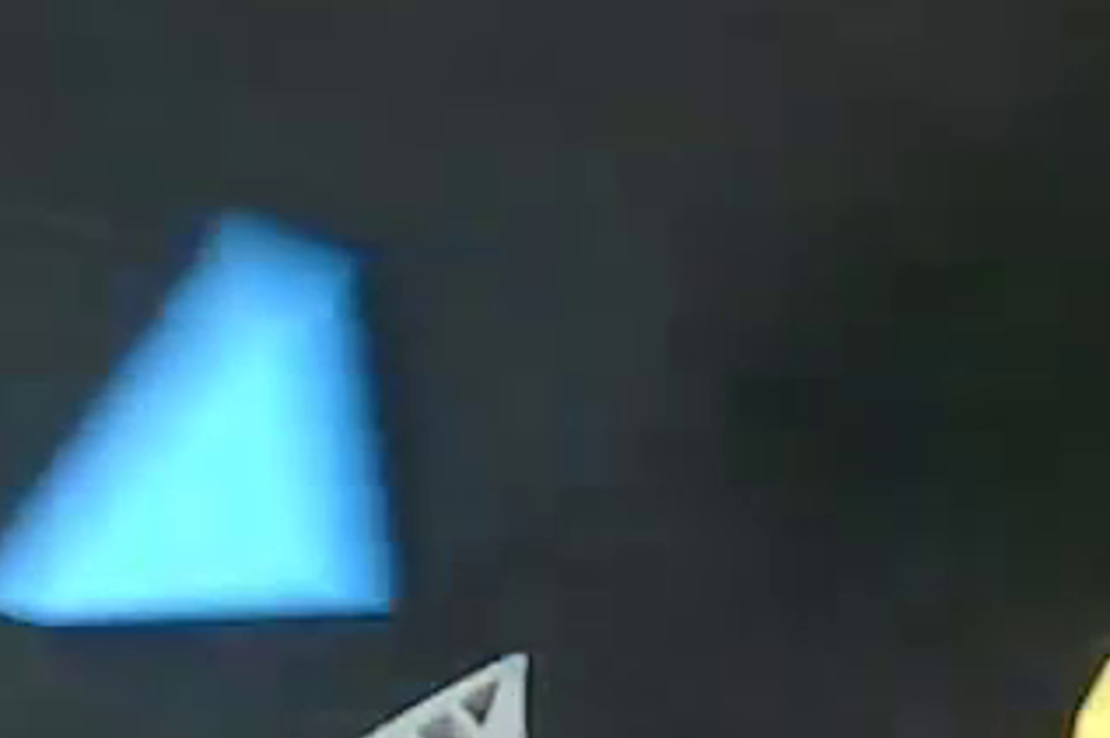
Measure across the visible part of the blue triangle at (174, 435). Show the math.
Physical size ≈ 3.2 cm
Edge pixels: (169, 290), (182, 619)
Apparent size = sqrt((182 - 169)^2 + (619 - 290)^2) = 329 px
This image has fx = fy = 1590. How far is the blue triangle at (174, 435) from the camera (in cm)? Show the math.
Depth = focal length * physical size / apparent size = 1590 * 3.2 / 329 = 15.5 cm
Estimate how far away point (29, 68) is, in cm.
14.4
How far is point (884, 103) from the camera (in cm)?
14.6
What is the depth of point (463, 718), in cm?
11.6
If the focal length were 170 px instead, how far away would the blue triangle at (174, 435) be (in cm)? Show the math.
Depth = focal length * physical size / apparent size = 170 * 3.2 / 329 = 1.7 cm
